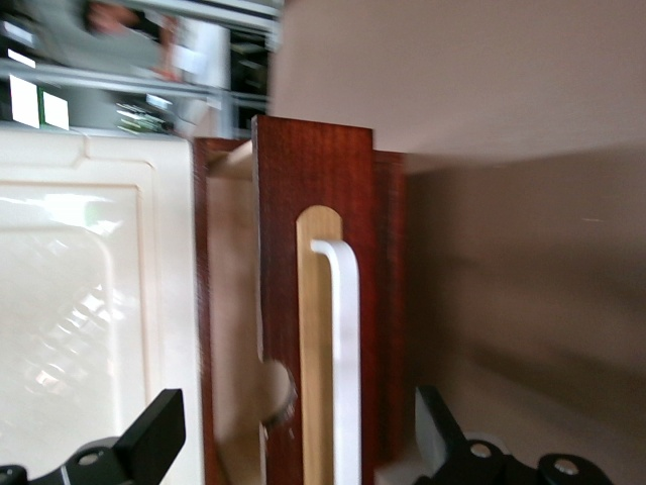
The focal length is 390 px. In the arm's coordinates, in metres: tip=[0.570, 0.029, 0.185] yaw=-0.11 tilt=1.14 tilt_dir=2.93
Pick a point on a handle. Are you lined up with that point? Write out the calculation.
Handle: at (345, 365)
Where the gripper would land if lowered vertically: (576, 319)
Offset right in the image ≈ -0.032 m
Offset up in the image ≈ -0.015 m
Image right, in the arm's axes = (cos(yaw), sin(yaw)) = (cos(-0.11), sin(-0.11)) = (0.994, -0.110)
Image up, in the arm's axes = (-sin(yaw), cos(yaw)) = (0.110, 0.994)
Move = offset right × image right + offset up × image up = -0.032 × (0.994, -0.110) + (-0.015) × (0.110, 0.994) = (-0.033, -0.011) m
Goal = tip + move = (0.570, 0.029) + (-0.033, -0.011) = (0.537, 0.018) m
Distance to move = √((-0.033)² + (-0.011)²) = 0.035 m
Lined up (within 0.02 m)? 0.035 ≥ 0.02, so no
